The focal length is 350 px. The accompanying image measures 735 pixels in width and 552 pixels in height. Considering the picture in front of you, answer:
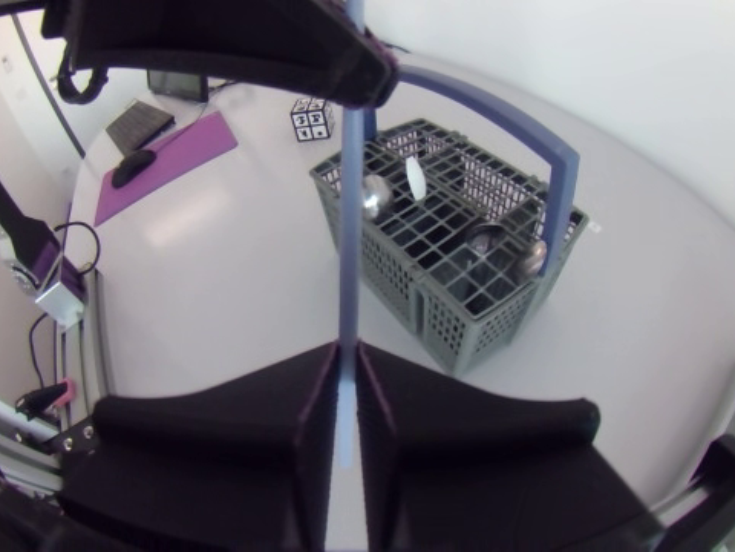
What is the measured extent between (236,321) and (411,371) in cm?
34.1

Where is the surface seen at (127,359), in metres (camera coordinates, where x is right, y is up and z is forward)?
(-0.298, -0.109, 0.354)

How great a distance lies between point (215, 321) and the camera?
37.5 cm

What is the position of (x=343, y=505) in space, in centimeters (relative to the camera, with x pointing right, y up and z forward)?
(-1.8, -19.3, 24.7)

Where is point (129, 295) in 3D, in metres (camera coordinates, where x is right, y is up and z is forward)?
(-0.342, -0.032, 0.418)

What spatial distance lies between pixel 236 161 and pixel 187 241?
0.195 metres

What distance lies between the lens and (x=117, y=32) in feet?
0.181

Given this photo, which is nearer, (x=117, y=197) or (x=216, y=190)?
(x=216, y=190)

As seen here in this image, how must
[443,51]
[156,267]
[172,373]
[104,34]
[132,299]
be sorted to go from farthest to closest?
[443,51] → [156,267] → [132,299] → [172,373] → [104,34]

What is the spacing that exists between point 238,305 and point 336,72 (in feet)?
1.195

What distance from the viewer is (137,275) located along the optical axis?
1.443 feet

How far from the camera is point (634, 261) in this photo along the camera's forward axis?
346 mm

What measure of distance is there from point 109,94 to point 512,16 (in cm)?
263.7

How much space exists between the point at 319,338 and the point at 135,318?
0.870ft

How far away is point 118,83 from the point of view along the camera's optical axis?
69.37 inches

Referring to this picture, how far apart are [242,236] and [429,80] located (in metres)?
0.335

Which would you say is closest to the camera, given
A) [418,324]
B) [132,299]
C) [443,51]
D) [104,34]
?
[104,34]

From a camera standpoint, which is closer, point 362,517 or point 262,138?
point 362,517

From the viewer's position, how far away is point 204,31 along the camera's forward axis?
5.8 cm

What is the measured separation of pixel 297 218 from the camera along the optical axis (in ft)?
1.513

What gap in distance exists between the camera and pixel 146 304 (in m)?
0.404

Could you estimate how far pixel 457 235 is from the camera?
251mm
